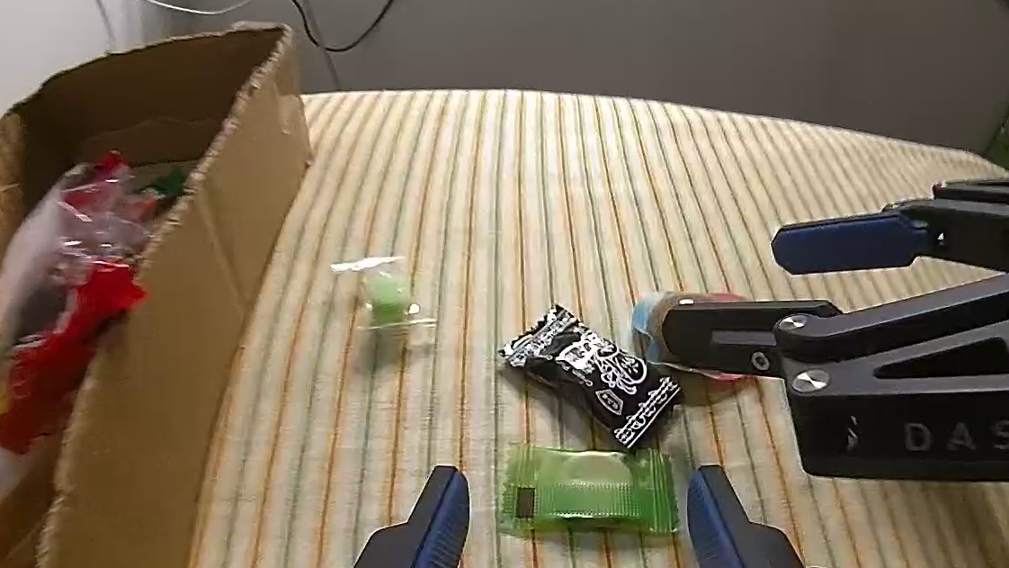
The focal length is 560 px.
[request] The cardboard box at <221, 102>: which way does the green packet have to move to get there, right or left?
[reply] Left
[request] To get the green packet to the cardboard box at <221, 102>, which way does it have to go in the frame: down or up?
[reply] Up
